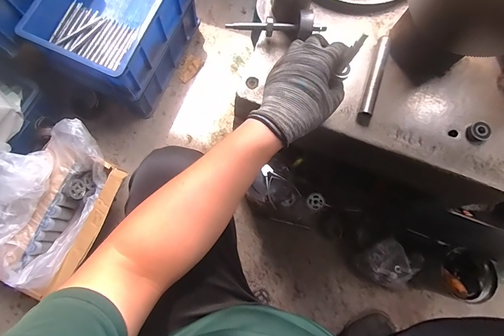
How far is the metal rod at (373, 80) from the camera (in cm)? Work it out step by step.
Endpoints: (386, 35), (365, 114)
Real size ~ 13.1 cm
Apparent size = sqrt((386 - 365)**2 + (114 - 35)**2) = 82 px
Focal length ~ 320 px
Depth = focal length * real size / apparent size = 320 * 13.1 / 82 = 51.1 cm
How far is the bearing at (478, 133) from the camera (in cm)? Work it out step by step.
Endpoints: (465, 132), (491, 132)
Real size ~ 4.0 cm
Apparent size = 491 - 465 = 26 px
Depth = focal length * real size / apparent size = 320 * 4.0 / 26 = 49.2 cm
